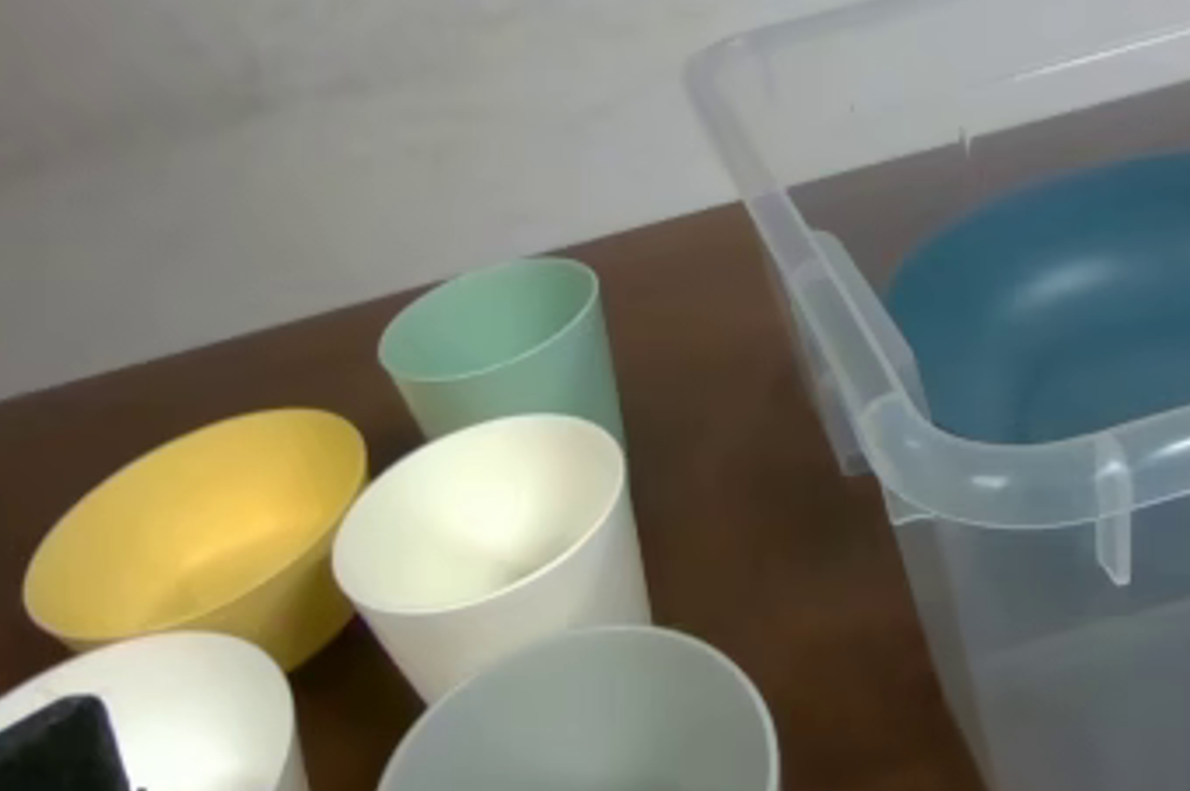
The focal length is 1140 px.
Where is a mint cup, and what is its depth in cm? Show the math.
Pixel: (488, 330)
Endpoints: (379, 351), (607, 351)
Size in pixels = 607 − 379 = 228 px
Actual size ≈ 7.7 cm
Distance = focal length × actual size ÷ size in pixels = 1140 × 7.7 ÷ 228 = 38.5 cm
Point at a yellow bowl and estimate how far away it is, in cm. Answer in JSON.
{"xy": [183, 547], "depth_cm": 43.0}
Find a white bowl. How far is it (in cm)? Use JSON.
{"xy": [194, 687], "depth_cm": 32.7}
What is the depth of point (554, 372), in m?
0.349
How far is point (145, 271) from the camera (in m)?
0.605
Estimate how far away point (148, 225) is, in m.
0.594
